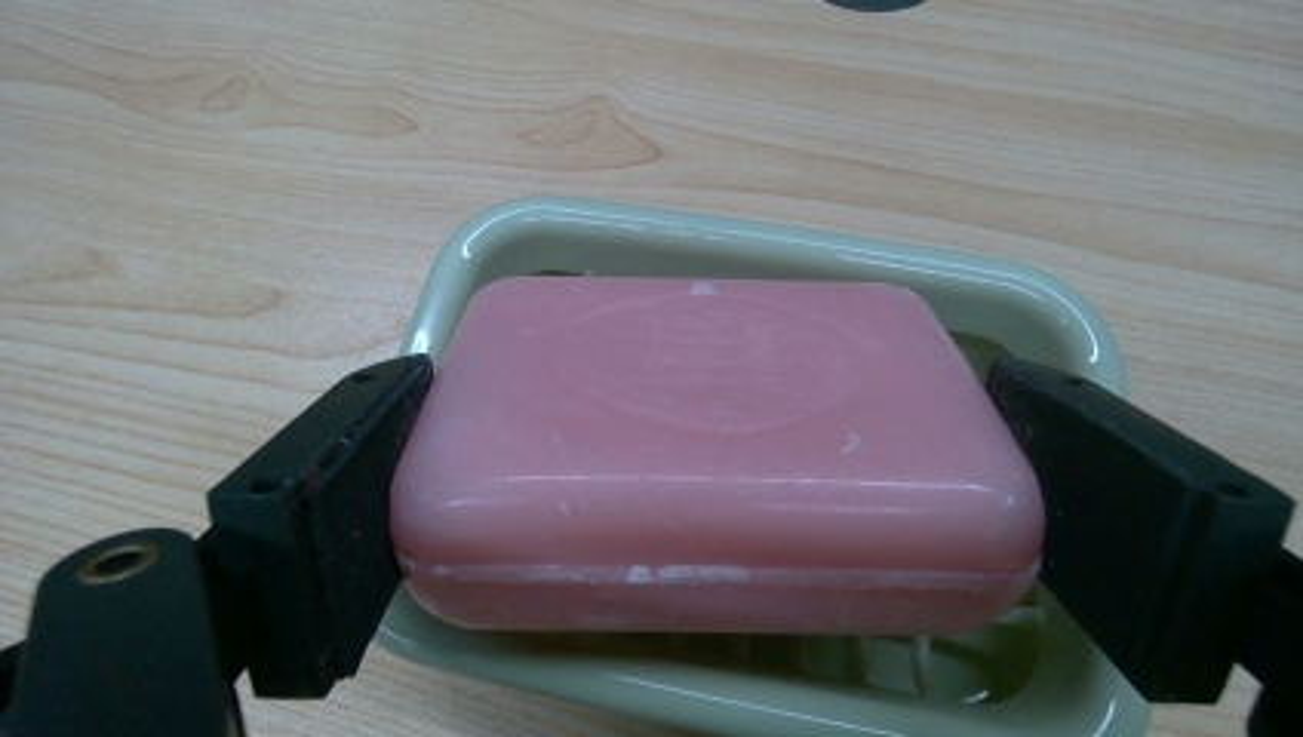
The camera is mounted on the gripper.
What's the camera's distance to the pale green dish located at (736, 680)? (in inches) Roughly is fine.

4 inches

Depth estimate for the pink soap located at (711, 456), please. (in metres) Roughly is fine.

0.07 metres

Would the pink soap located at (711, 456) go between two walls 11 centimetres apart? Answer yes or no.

yes

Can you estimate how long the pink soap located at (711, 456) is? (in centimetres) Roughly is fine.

7 centimetres

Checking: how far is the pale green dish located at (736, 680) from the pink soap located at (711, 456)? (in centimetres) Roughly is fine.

4 centimetres

